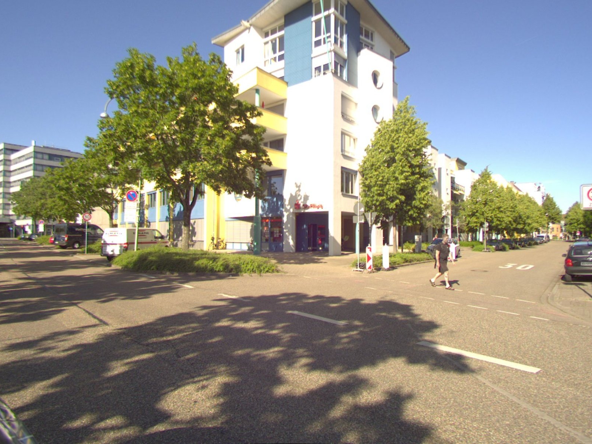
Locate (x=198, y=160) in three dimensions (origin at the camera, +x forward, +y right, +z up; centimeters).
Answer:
(1750, -467, 283)

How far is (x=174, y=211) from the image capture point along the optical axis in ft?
123

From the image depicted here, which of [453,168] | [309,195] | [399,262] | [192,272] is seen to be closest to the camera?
[192,272]

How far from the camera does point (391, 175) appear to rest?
21.4 meters

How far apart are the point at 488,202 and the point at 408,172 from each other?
23.8 m

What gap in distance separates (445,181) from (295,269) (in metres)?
41.8

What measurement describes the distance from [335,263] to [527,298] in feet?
38.0

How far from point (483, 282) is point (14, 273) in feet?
60.2

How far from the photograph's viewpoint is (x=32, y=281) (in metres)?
12.1

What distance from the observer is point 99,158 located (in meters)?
28.5

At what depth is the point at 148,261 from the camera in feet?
51.3

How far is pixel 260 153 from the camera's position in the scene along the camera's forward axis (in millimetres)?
18194

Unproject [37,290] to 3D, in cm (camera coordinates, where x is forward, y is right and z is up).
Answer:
(1022, -724, -187)

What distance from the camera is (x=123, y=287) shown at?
1113 cm

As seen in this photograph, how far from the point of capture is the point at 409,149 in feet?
71.4

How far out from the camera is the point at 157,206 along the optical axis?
134ft

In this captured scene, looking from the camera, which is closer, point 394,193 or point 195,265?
point 195,265

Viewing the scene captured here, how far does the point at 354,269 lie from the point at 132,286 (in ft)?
32.8

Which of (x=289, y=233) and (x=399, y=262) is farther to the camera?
(x=289, y=233)

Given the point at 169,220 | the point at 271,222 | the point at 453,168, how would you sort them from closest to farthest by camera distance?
the point at 271,222, the point at 169,220, the point at 453,168

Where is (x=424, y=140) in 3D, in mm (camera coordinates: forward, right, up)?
(22249, 7715, 4766)

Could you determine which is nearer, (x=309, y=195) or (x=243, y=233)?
(x=309, y=195)

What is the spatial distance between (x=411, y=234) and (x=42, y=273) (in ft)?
130
